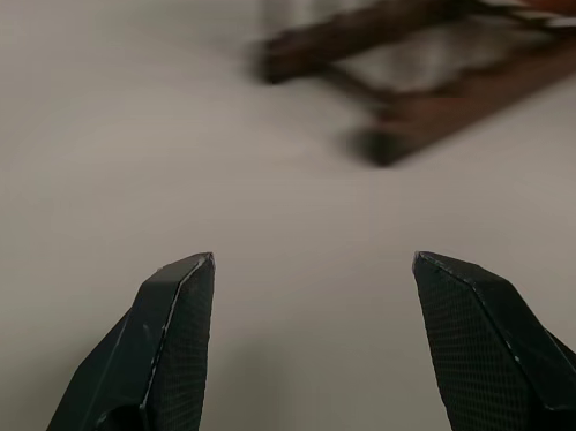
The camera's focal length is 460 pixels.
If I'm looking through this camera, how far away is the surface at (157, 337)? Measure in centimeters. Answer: 6.6 cm
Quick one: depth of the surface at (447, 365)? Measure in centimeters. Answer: 8.6 cm
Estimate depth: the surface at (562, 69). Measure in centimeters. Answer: 27.4 cm
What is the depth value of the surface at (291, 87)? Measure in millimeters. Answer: 264 mm
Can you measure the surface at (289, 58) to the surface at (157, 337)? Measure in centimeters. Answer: 22.6 cm
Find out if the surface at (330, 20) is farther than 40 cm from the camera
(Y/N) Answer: N
